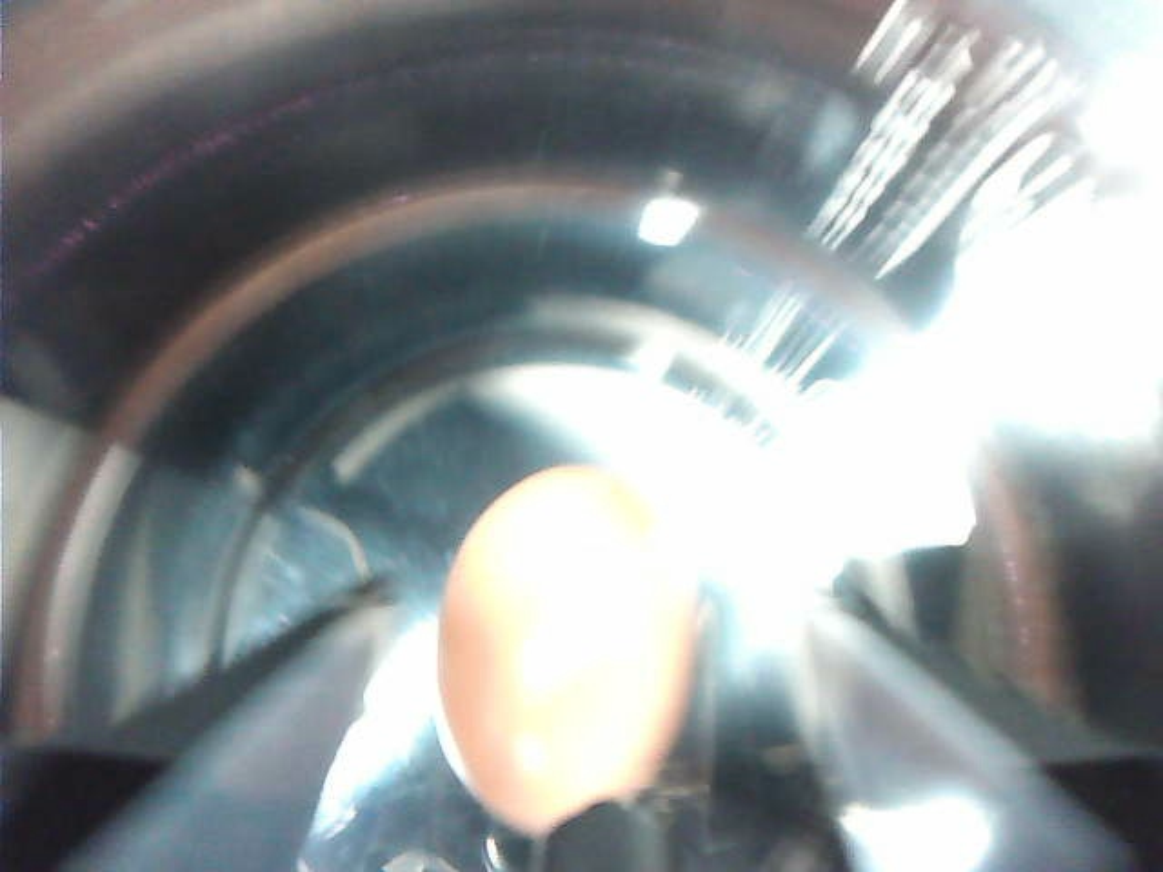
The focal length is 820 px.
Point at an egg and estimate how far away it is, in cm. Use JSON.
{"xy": [567, 663], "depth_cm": 15.1}
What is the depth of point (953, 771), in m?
0.087
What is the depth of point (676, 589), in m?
0.160
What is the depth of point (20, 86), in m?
0.133
